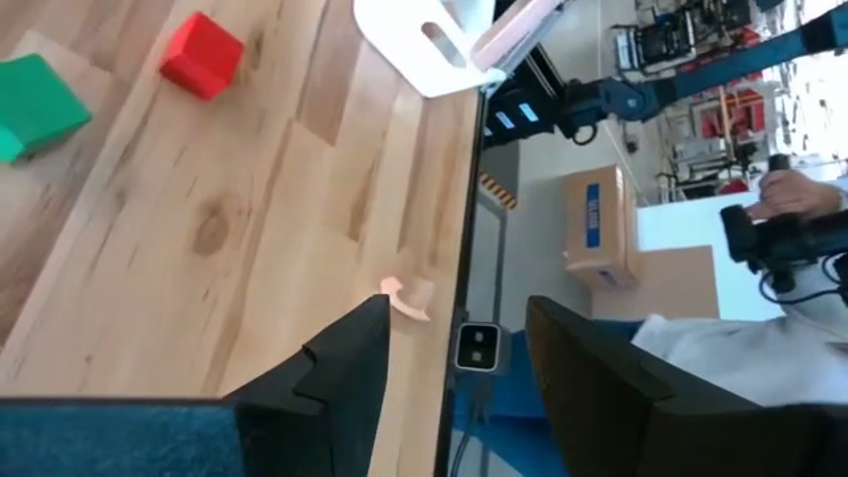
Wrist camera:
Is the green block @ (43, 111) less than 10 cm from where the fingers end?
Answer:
Nope.
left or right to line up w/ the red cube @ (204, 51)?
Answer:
Left.
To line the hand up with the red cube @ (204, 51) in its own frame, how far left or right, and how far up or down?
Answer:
Left by 5.2 in, then up by 2.9 in.
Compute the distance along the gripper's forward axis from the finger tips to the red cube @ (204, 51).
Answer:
6.3 in.
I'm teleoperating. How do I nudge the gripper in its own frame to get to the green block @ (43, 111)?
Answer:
Left by 6.7 in, then up by 1.8 in, then forward by 3.5 in.
